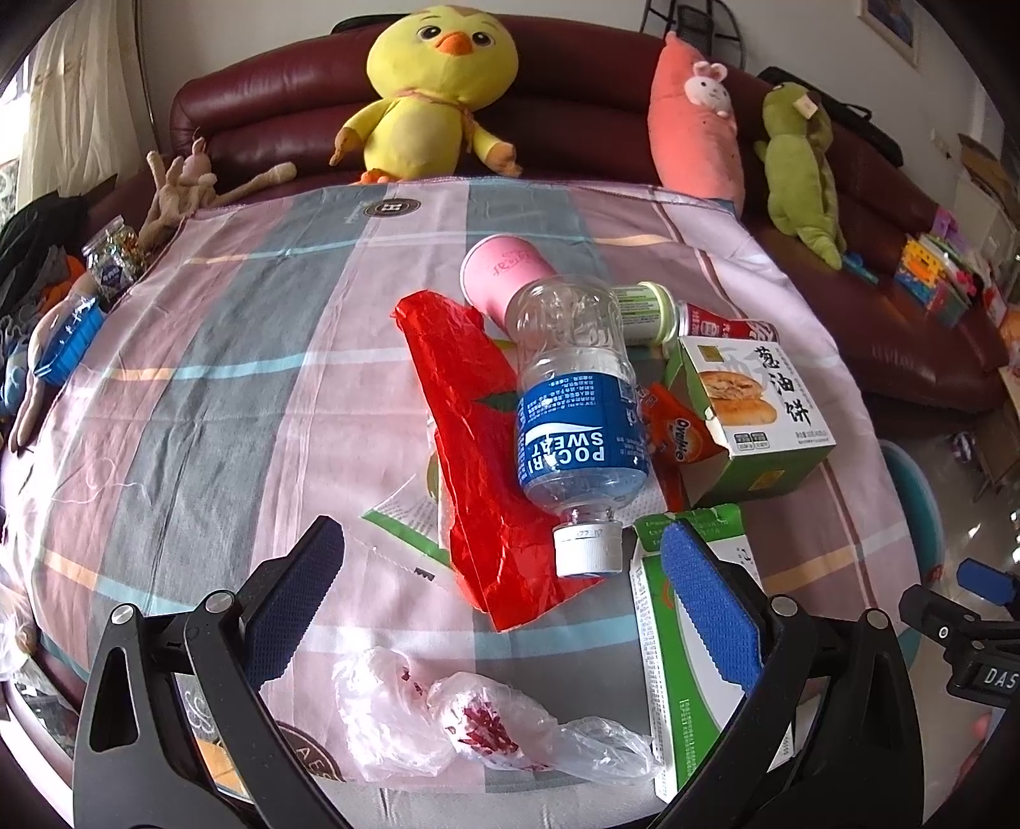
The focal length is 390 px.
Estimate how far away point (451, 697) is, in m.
0.131
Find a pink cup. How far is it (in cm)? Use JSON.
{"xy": [504, 263], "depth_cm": 25.9}
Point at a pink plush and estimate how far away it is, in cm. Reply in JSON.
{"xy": [692, 125], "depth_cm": 62.1}
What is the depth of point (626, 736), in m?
0.122
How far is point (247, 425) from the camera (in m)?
0.250
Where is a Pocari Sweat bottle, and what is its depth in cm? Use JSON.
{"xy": [582, 458], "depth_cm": 15.9}
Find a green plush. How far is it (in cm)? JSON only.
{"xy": [788, 159], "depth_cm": 61.3}
